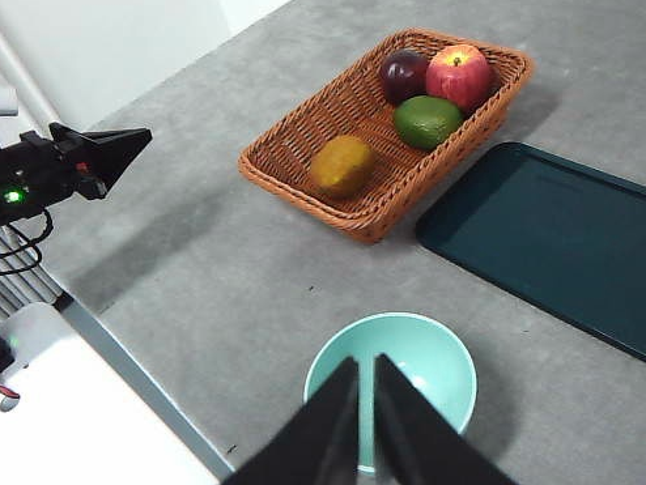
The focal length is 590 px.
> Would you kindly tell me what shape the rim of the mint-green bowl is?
The rim of the bowl is round.
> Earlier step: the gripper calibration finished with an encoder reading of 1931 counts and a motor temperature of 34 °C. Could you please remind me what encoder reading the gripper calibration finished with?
The gripper calibration finished with an encoder reading of 1931 counts.
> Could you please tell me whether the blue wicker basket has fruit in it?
There is fruit in the wicker basket, but the basket is brown rather than blue.
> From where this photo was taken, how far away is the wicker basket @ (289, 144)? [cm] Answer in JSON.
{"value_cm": 64.1}
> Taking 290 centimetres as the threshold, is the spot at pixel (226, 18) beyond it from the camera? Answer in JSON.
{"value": false}
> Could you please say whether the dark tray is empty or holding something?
The part of the dark tray that is in view is empty.
